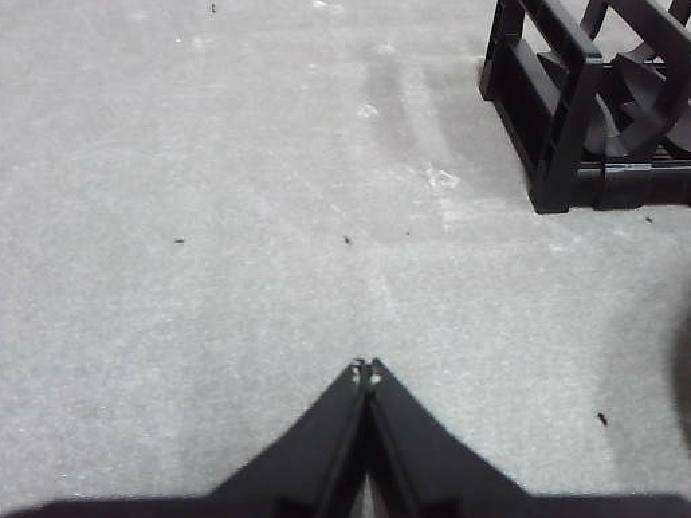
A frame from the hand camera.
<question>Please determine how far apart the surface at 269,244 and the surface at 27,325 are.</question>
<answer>Somewhere around 0.097 m.</answer>
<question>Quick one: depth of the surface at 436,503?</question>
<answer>It's roughly 0.069 m from the lens.</answer>
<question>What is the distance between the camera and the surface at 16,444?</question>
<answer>About 0.199 m.</answer>
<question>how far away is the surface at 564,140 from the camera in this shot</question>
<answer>Its depth is about 0.269 m.</answer>
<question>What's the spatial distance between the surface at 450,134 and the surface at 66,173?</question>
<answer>Around 0.198 m, point to point.</answer>
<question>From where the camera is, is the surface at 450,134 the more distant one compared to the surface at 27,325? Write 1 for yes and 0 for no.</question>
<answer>1</answer>
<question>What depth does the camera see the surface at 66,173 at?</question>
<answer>Close to 0.299 m.</answer>
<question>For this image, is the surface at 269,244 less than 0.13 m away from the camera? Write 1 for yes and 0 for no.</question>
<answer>0</answer>
